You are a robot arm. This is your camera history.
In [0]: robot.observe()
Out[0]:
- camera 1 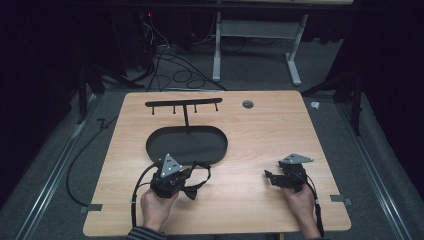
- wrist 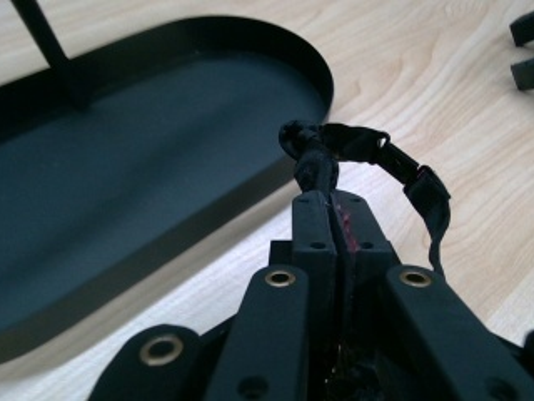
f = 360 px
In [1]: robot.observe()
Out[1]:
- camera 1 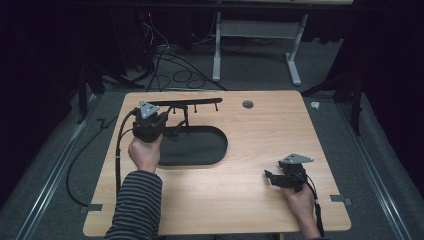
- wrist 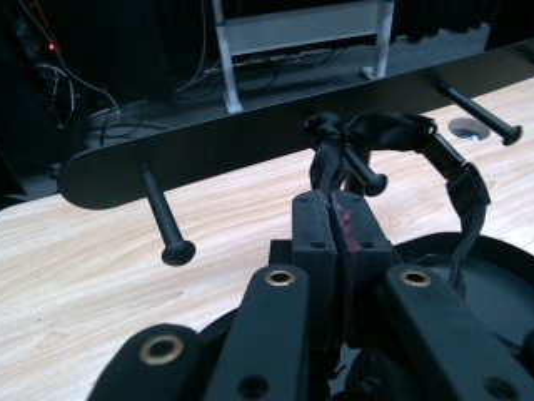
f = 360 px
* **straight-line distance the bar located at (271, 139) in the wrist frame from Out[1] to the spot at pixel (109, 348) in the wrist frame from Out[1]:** 9.1 inches.
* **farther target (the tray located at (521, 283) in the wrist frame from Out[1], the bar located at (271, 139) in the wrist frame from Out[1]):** The tray.
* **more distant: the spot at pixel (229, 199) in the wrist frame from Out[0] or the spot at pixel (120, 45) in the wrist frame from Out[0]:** The spot at pixel (120, 45) in the wrist frame from Out[0].
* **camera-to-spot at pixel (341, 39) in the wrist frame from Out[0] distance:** 12.3 inches.
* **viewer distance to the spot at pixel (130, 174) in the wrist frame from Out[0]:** 9.0 inches.
